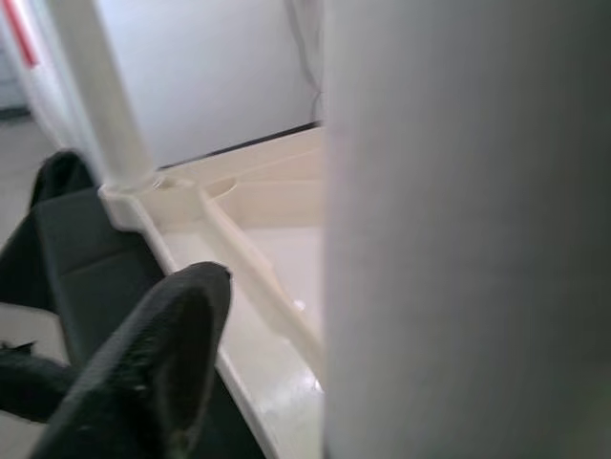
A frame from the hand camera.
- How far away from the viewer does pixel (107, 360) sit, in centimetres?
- 6.3 cm
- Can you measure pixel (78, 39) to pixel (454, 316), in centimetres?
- 34.4 cm
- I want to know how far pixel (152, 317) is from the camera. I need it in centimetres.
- 7.1 cm
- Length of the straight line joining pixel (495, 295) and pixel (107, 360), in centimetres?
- 7.3 cm
